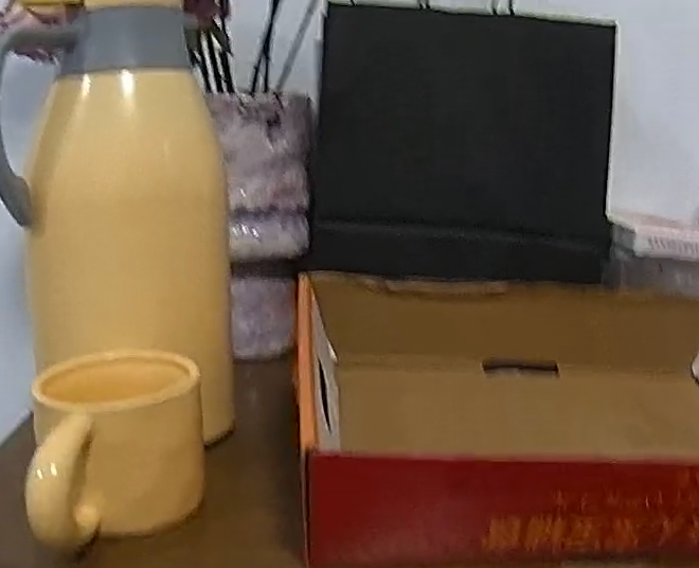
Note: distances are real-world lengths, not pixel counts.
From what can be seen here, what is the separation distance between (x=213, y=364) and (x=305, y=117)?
0.265 meters

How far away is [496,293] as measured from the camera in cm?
56.2

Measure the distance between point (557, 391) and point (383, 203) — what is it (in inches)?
9.01

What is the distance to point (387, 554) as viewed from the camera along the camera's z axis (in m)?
0.365

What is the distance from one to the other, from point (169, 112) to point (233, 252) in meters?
0.208

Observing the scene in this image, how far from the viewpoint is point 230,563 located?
373mm

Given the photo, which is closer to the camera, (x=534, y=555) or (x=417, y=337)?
(x=534, y=555)

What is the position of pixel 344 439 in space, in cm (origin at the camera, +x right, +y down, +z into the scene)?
(-0.3, 9.6, 48.1)

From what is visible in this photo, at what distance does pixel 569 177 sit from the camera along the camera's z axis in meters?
0.665

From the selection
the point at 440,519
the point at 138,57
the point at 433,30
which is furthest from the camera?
the point at 433,30

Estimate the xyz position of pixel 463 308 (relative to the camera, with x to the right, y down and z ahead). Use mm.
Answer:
(81, 17, 564)

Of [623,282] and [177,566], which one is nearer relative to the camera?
[177,566]

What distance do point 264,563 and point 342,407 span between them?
0.159 meters

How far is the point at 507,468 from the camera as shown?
348 mm

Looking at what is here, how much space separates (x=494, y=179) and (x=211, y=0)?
0.277 meters

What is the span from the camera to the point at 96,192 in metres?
0.458

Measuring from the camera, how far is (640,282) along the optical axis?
669 mm

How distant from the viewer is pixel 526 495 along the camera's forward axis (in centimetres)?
35.4

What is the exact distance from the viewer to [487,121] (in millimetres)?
667

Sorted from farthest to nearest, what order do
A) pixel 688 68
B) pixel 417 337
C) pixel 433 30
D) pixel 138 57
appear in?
pixel 688 68 → pixel 433 30 → pixel 417 337 → pixel 138 57

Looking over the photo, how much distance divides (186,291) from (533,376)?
0.260 metres

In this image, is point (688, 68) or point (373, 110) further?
point (688, 68)

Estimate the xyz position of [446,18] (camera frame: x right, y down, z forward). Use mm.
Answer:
(82, -236, 659)
